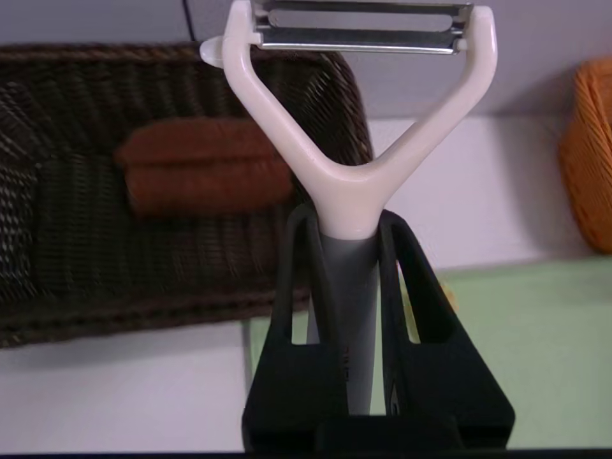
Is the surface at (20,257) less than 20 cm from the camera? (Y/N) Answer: N
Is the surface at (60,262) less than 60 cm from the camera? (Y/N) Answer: Y
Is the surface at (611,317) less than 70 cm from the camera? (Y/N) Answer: Y
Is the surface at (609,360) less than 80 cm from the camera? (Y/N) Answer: Y
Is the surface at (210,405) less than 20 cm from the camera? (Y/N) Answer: N
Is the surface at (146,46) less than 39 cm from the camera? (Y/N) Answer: Y
